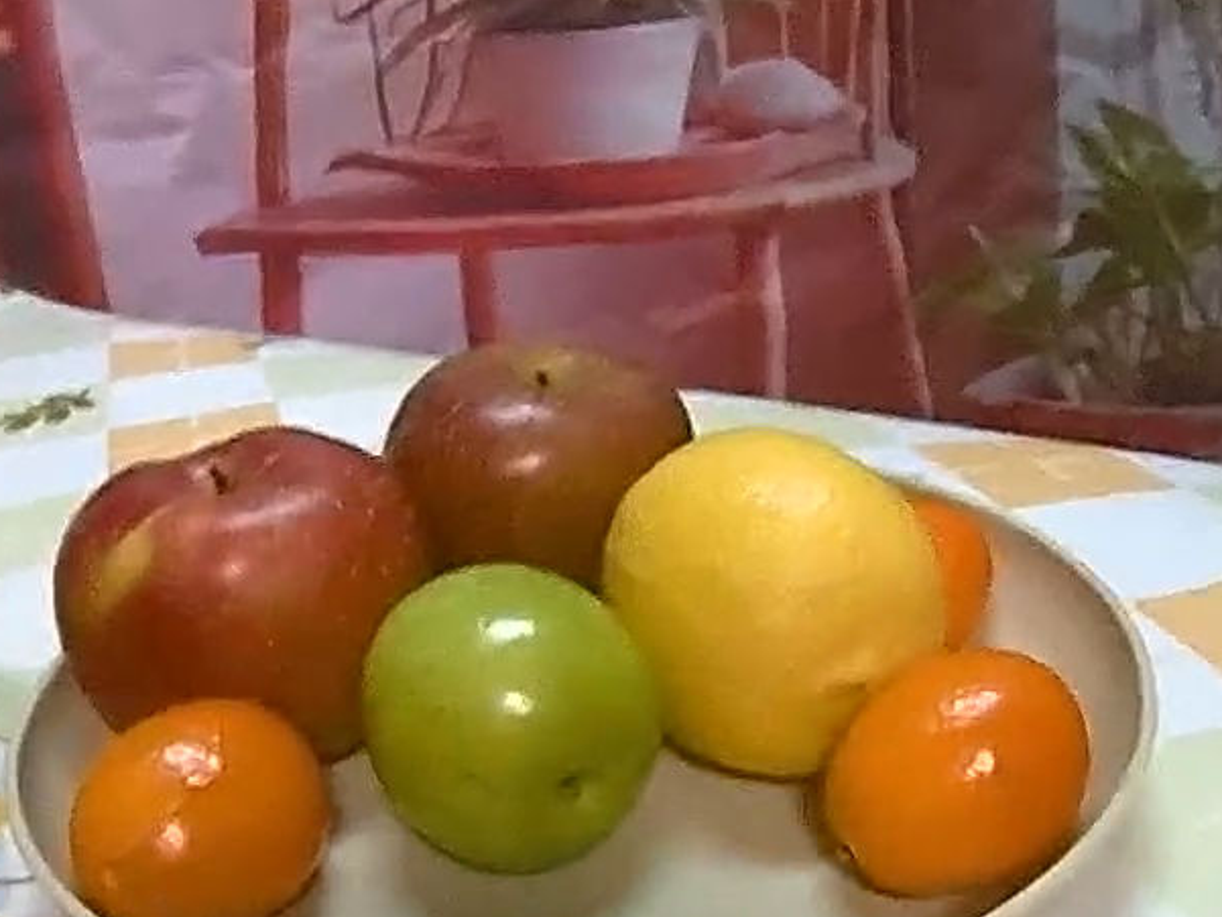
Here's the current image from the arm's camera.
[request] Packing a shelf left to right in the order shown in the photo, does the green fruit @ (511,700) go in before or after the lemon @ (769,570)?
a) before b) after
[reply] a
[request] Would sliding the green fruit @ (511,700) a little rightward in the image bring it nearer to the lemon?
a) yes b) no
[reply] a
